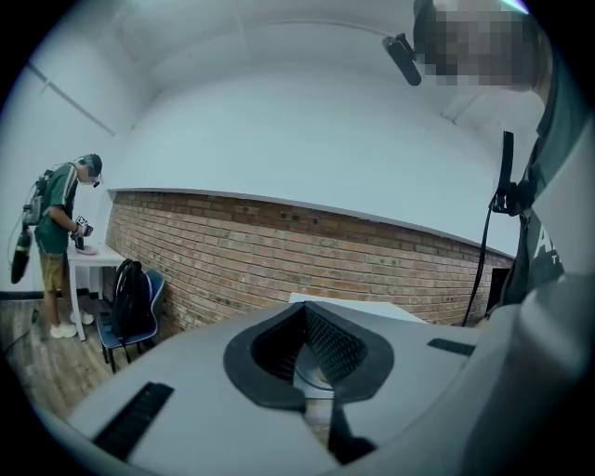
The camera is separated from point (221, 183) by 75.4 cm.
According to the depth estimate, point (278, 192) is 73.9 cm from the camera.
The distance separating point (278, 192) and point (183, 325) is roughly 116.9 cm.
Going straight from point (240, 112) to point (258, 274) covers 122.7 cm.
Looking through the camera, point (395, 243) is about 81.8 cm away.
